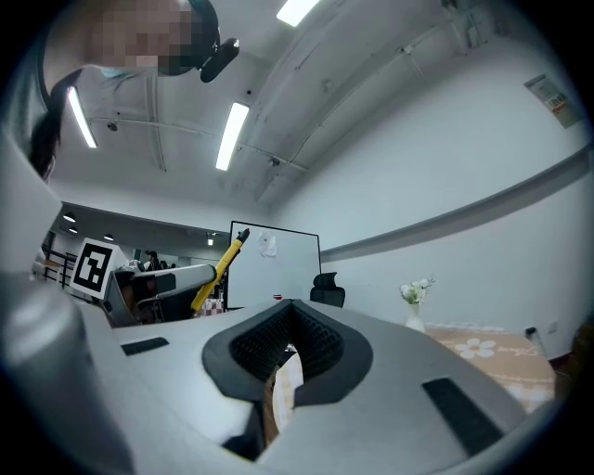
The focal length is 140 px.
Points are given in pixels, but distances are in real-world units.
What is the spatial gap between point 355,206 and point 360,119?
1.285m

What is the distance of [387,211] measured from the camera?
1228 millimetres

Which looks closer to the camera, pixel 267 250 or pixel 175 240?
pixel 267 250

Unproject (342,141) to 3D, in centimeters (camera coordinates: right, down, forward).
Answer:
(71.6, -139.5, 182.3)

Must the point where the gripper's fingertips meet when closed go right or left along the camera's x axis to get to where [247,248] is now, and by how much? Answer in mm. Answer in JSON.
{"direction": "left", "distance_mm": 499}

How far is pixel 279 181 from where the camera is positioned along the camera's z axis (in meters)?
2.886

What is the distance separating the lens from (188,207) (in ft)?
8.894

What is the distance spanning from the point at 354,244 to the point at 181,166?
376.0 cm

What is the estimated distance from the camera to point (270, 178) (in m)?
2.906

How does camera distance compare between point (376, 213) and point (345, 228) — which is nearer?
point (376, 213)

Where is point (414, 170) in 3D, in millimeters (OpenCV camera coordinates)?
(1107, -596, 1005)

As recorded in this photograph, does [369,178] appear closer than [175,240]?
Yes

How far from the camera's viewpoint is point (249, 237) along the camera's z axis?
57.94 inches

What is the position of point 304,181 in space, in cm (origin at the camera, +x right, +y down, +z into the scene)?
(18.3, -100.7, 256.3)

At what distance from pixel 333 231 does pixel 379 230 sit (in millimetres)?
626

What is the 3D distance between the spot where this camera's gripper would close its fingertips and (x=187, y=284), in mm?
124

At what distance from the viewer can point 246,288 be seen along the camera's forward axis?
1314mm

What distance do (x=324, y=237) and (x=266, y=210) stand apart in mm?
2248

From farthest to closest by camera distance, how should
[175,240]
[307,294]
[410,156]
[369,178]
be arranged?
[175,240], [307,294], [369,178], [410,156]

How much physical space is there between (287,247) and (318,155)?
168.4 centimetres

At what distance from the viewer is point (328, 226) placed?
1916 millimetres

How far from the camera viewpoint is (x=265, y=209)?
3716 millimetres

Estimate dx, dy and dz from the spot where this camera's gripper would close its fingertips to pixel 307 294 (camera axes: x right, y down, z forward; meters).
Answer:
(0.161, 0.696, 1.550)

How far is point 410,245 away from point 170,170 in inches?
180.03

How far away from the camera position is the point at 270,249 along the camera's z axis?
5.149ft

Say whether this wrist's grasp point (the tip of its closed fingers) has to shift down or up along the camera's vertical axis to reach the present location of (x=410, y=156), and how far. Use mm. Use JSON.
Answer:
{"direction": "up", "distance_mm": 810}

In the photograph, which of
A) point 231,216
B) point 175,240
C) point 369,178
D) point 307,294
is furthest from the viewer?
point 175,240
